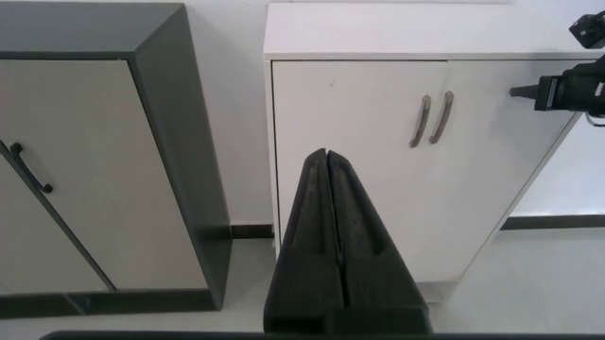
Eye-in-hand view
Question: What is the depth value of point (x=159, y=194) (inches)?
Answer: I'd say 22.5 in.

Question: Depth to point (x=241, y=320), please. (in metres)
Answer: I'd say 0.881 m.

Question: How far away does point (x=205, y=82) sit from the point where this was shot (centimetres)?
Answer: Its depth is about 70.8 cm.

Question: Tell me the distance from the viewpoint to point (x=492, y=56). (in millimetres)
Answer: It's 423 mm away.

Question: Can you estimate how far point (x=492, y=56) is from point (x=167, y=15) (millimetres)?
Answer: Straight line: 522 mm.

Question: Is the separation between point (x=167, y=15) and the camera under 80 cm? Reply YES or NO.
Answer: YES.

